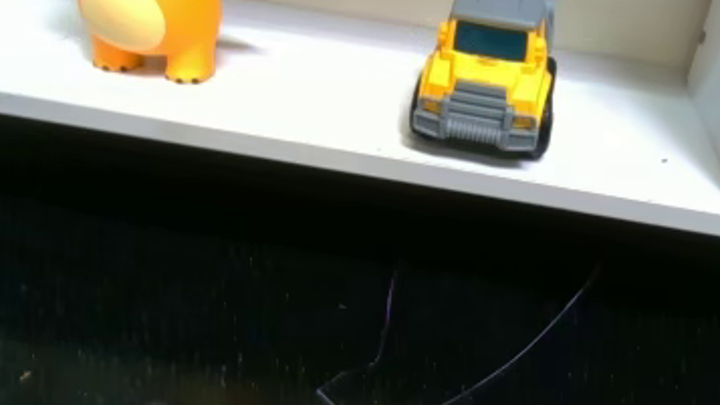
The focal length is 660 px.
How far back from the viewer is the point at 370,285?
1.225 ft

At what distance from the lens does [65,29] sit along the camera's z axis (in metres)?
0.413

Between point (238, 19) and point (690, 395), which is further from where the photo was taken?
point (238, 19)

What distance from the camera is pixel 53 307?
35.1 centimetres

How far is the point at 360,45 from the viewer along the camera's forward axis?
1.389 feet

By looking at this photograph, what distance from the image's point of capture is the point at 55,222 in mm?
419

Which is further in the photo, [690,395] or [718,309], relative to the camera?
[718,309]

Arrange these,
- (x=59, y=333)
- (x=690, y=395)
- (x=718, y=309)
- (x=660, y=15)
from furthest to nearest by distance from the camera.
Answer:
(x=660, y=15)
(x=718, y=309)
(x=59, y=333)
(x=690, y=395)

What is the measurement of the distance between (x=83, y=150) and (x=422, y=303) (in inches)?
11.12

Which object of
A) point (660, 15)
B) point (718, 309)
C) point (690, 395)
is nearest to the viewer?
point (690, 395)

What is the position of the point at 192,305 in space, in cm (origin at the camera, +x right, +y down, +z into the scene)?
(-8.6, 5.5, 35.5)

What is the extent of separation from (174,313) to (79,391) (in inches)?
2.39

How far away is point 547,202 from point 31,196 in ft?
1.066

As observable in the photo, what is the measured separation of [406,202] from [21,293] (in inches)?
9.07

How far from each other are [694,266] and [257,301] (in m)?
0.275

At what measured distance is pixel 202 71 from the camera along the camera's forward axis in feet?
1.164

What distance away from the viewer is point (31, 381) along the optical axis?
1.005ft

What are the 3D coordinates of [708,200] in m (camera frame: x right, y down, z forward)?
(0.160, -0.002, 0.280)

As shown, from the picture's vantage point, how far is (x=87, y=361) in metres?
0.318

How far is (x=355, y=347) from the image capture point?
12.95 inches

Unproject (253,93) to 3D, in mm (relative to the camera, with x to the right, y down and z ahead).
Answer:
(-52, -55, 350)

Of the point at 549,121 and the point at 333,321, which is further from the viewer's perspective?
the point at 333,321

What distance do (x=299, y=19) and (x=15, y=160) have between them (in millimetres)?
214
